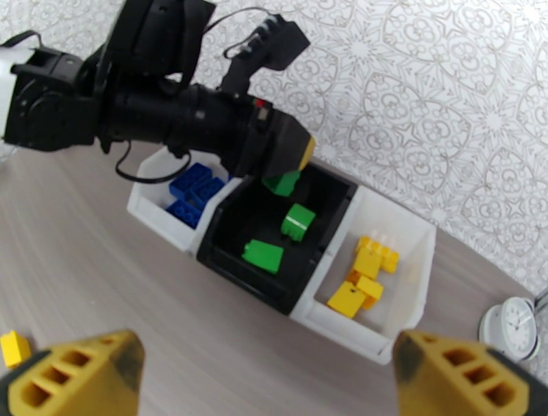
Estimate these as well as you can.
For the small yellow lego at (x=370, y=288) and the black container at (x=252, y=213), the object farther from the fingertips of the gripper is the black container.
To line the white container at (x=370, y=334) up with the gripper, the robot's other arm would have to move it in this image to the left.
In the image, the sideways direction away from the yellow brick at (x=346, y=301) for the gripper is left.
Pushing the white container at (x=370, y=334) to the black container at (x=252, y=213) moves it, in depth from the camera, farther
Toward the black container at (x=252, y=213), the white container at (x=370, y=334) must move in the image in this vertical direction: up.
